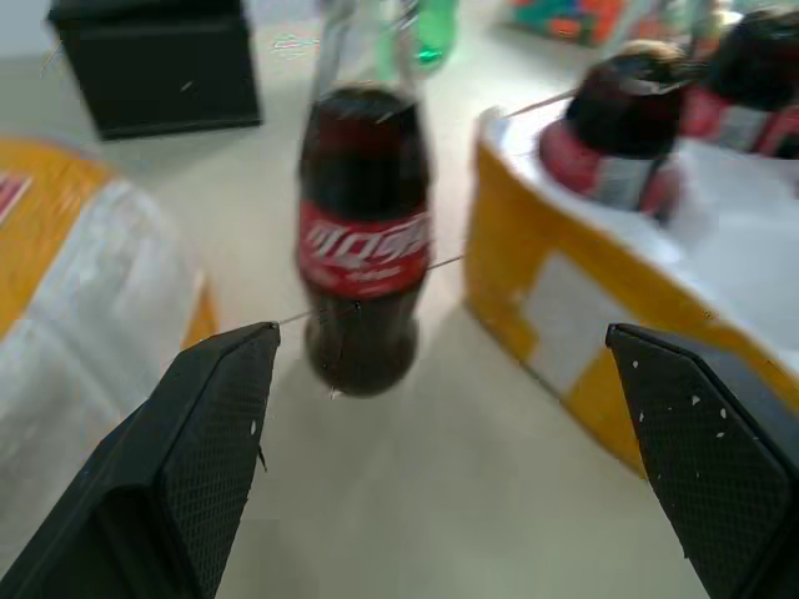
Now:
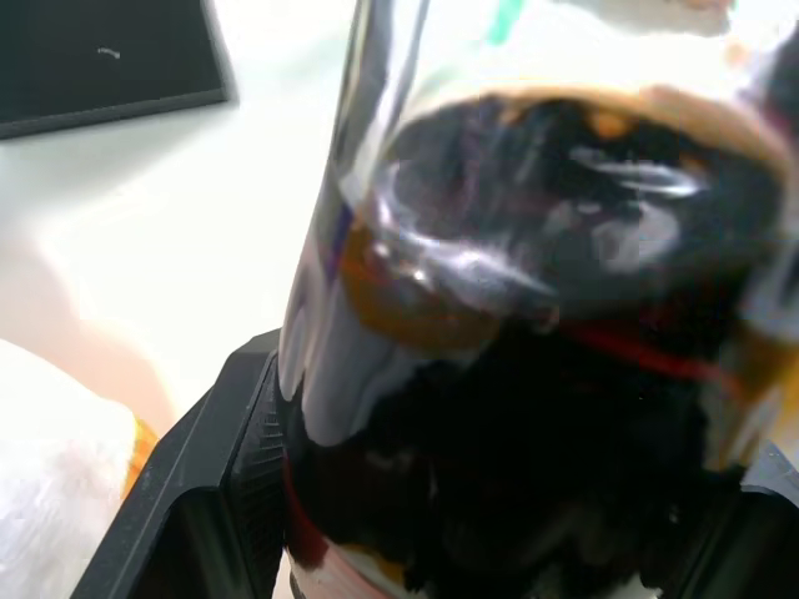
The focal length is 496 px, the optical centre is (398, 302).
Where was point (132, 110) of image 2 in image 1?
[188, 128]
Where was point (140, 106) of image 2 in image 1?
[194, 126]
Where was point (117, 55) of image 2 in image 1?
[184, 90]
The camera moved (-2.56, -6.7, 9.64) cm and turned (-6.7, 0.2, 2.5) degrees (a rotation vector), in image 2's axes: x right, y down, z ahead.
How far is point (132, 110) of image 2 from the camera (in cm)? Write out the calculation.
In image 1: (188, 128)
Lens distortion: small
Corrected for the turn = (188, 128) rotated by (6.7, -0.2, -2.5) degrees = (167, 70)
Shift in y = 70 - 110 = -40 px
Pixels from centre = 70 - 302 = -232 px
Depth = (focal length × move down - pixels from centre × move ahead) / shift = (496 × (-6.7) - (-232) × 9.64) / (-40) = (-3323.2 - (-2236.48)) / (-40) = -1086.72 / (-40) = 27.2 cm
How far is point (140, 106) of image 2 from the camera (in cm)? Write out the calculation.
In image 1: (194, 126)
Lens distortion: small
Corrected for the turn = (194, 126) rotated by (6.7, -0.2, -2.5) degrees = (173, 67)
Shift in y = 67 - 106 = -39 px
Pixels from centre = 67 - 302 = -235 px
Depth = (focal length × move down - pixels from centre × move ahead) / shift = (496 × (-6.7) - (-235) × 9.64) / (-39) = (-3323.2 - (-2265.4)) / (-39) = -1057.8 / (-39) = 27.1 cm
